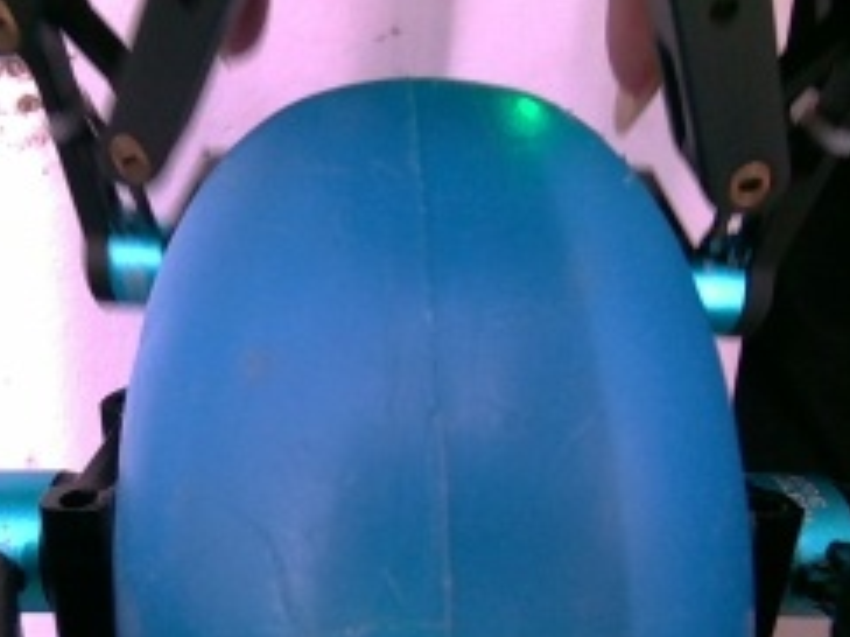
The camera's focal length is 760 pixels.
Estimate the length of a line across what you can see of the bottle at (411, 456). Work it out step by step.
True size ≈ 5.8 cm
Edges: (120, 456), (736, 456)
Size in pixels = 736 − 120 = 616 px
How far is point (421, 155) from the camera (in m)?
0.074
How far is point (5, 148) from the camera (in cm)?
25.3
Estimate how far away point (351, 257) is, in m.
0.070
